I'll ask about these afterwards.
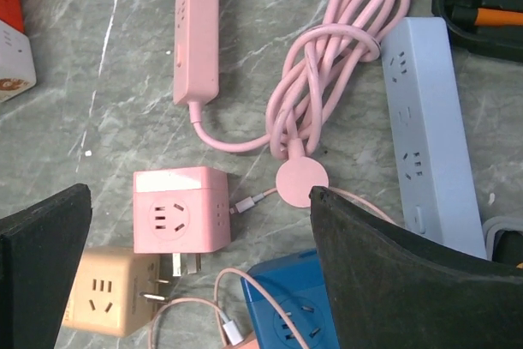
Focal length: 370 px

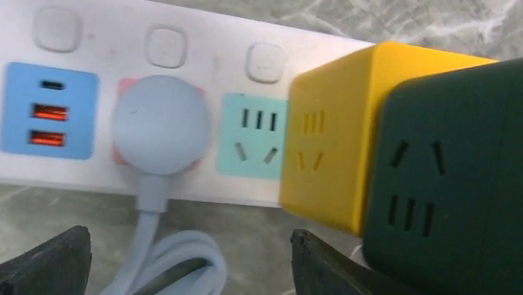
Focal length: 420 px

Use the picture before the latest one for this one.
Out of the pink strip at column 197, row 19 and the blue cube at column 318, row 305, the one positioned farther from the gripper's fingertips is the pink strip.
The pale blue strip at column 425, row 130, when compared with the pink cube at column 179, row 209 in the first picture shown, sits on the right.
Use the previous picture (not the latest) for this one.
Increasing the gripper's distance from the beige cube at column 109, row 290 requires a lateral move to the right.
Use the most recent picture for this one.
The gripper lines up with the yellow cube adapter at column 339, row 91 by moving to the right.
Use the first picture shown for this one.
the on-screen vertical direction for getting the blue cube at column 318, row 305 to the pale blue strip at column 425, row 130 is up
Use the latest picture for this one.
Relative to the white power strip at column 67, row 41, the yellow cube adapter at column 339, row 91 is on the right in the image.
